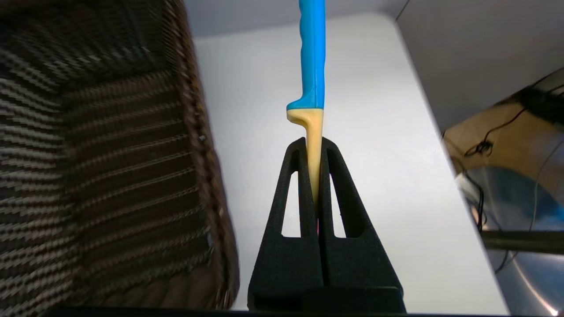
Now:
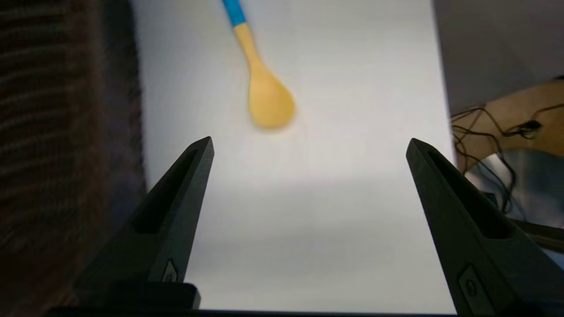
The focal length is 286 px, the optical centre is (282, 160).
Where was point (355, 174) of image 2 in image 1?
[379, 200]
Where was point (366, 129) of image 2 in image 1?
[380, 162]
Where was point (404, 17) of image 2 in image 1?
[389, 72]
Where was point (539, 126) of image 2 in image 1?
[490, 145]
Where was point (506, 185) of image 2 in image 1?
[477, 199]
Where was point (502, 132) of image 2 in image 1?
[463, 153]
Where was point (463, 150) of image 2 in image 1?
hidden
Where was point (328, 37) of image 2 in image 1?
[335, 93]
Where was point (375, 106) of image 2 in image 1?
[383, 143]
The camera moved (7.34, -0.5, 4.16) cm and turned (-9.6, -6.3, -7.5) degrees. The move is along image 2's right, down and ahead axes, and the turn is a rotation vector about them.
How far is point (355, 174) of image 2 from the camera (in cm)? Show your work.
Match in image 1: (379, 200)
Lens distortion: small
Without the rotation = (379, 200) rotated by (9.6, 6.3, 7.5) degrees = (411, 167)
Shift in x = 411 - 355 = 56 px
Pixels from centre = 411 - 282 = 129 px
Depth = (focal length × move right - pixels from centre × move ahead) / shift = (286 × 7.34 - 129 × 4.16) / 56 = (2099.24 - 536.64) / 56 = 1562.6 / 56 = 27.9 cm
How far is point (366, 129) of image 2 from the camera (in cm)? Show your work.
Match in image 1: (380, 162)
Lens distortion: small
Without the rotation = (380, 162) rotated by (9.6, 6.3, 7.5) degrees = (420, 128)
Shift in x = 420 - 366 = 54 px
Pixels from centre = 420 - 282 = 138 px
Depth = (focal length × move right - pixels from centre × move ahead) / shift = (286 × 7.34 - 138 × 4.16) / 54 = (2099.24 - 574.08) / 54 = 1525.16 / 54 = 28.2 cm
